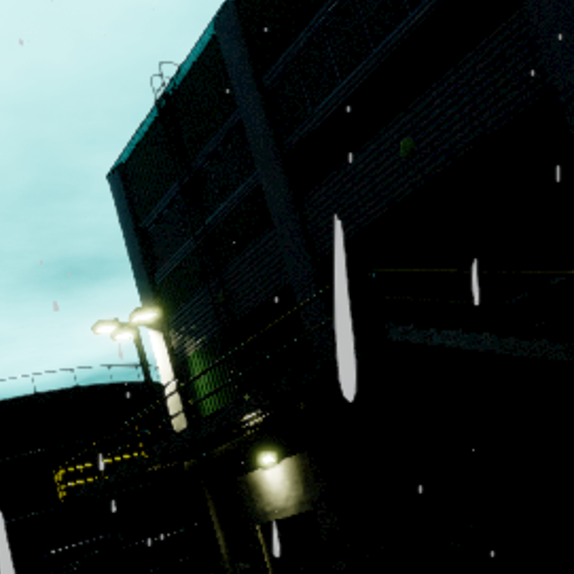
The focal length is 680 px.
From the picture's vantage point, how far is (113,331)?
76.3 ft

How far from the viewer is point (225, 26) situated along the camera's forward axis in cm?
1827

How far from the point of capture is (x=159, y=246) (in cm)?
2290

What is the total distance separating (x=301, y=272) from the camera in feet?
53.5

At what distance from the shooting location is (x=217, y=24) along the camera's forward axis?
1858 cm

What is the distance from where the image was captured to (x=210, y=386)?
2066 centimetres

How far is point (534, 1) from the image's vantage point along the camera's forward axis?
35.5ft
